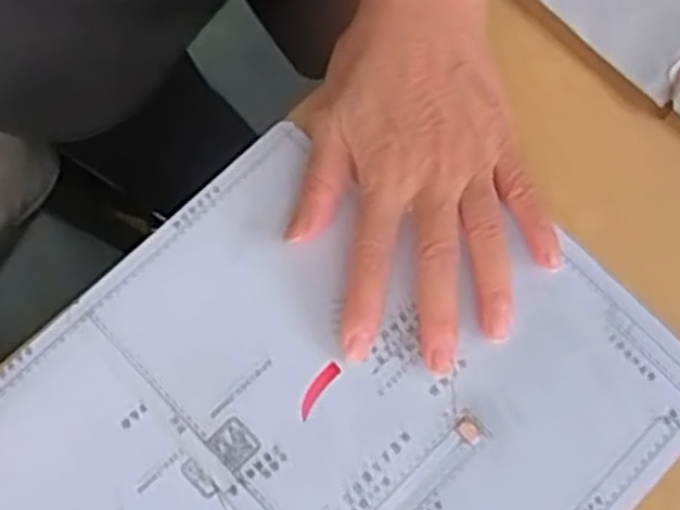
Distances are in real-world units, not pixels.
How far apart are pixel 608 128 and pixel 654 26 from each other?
0.06m

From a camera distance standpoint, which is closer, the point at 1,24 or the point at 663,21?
the point at 663,21

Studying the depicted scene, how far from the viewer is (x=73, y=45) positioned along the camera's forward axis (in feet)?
2.02

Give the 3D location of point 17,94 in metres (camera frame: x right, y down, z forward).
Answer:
(-0.226, -0.115, 0.648)

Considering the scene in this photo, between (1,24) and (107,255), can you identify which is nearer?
(1,24)

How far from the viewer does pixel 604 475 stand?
374mm

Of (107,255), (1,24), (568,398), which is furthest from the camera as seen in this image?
(107,255)

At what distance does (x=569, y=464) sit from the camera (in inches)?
14.86

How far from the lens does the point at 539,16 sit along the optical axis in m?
0.43

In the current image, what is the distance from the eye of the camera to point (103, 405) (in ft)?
1.34

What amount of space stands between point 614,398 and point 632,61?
169mm

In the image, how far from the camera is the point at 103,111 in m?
0.67

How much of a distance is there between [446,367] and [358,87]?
133 millimetres

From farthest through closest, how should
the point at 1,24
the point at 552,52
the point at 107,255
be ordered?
the point at 107,255 > the point at 1,24 > the point at 552,52

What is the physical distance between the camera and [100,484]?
402mm

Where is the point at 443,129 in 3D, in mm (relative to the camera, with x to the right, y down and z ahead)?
(47, -57, 385)

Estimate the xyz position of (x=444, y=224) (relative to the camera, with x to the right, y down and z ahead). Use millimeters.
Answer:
(48, -14, 387)

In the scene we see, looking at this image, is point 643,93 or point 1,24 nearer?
point 643,93

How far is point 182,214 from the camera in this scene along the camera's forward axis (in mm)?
431

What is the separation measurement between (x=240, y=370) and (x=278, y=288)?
0.04 meters

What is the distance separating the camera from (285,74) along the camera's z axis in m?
1.20

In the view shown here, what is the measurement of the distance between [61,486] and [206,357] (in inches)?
3.28

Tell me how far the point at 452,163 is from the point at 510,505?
155 mm
